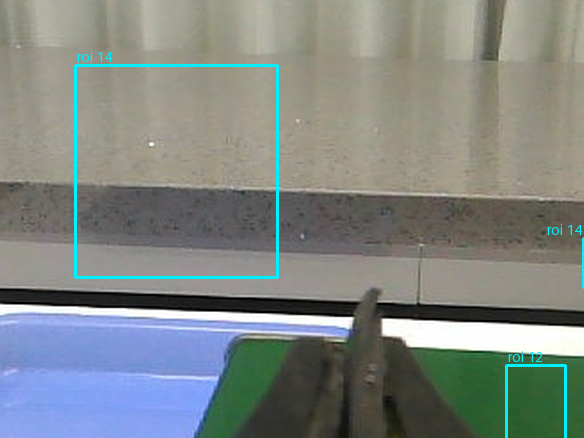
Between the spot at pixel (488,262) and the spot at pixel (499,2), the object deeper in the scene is the spot at pixel (499,2).
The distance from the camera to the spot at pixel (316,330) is 551 millimeters.
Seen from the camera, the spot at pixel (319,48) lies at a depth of 1235 millimeters.
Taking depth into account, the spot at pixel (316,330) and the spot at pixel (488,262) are 150 millimeters apart.
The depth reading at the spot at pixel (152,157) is 693 millimeters.
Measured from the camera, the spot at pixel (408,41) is 1218 millimeters away.
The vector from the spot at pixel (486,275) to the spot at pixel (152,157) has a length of 274 millimeters.
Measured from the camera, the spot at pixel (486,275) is 626 millimeters away.
